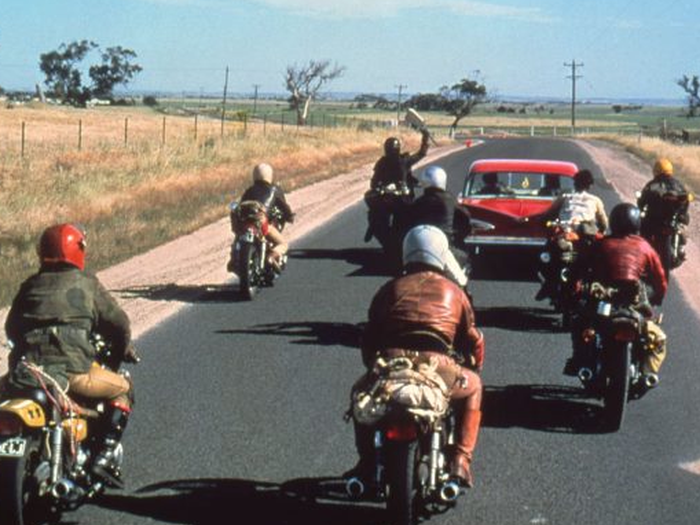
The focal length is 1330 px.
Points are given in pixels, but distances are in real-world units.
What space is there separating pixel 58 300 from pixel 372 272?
35.7ft

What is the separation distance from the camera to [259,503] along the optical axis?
7233mm

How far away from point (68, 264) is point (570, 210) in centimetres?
817

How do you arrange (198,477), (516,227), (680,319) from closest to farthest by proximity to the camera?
(198,477) < (680,319) < (516,227)

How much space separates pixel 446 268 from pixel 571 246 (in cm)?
580

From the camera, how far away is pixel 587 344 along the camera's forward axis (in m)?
9.62

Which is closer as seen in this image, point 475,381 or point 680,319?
point 475,381

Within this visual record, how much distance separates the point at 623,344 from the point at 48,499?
4269 millimetres

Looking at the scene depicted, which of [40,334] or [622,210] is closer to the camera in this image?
[40,334]

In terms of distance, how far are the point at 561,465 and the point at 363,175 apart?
32.9 meters

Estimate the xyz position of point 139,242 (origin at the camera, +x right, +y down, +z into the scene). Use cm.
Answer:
(-320, -30, 2016)

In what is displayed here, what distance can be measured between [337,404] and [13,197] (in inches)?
699

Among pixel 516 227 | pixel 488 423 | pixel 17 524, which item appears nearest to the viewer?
pixel 17 524

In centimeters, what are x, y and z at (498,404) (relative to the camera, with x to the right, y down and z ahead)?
(109, 104, 976)

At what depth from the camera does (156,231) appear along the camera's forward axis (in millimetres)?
21664

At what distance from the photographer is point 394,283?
6976mm

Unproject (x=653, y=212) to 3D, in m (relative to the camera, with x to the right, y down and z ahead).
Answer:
(3.44, -0.57, 15.08)

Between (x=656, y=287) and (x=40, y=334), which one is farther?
(x=656, y=287)

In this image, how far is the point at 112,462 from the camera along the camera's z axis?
6974 millimetres

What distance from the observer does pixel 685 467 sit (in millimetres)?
8070

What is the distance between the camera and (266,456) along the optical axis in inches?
322

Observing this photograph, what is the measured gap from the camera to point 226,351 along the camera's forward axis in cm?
1169

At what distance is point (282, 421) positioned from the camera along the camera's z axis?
9090 mm
